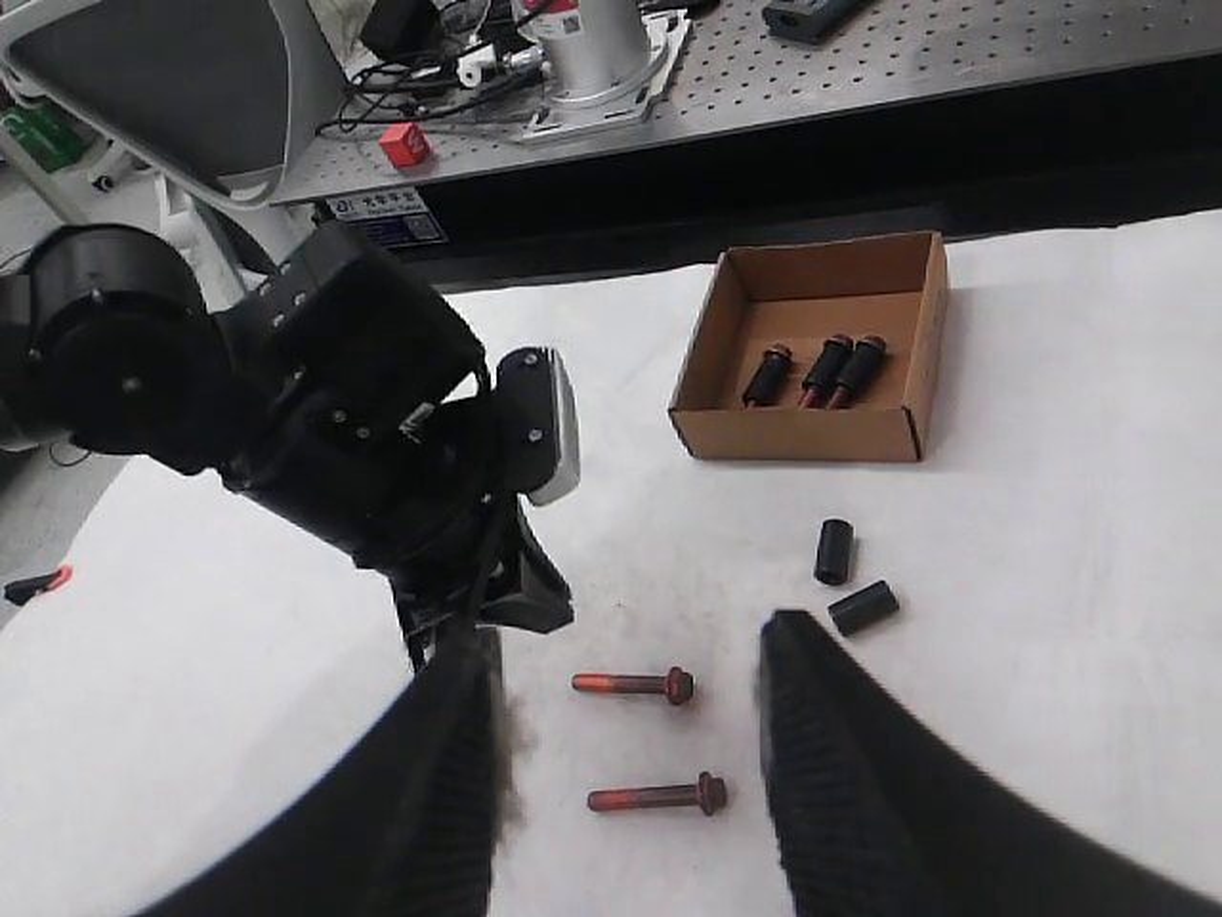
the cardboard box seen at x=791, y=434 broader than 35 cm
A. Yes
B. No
B. No

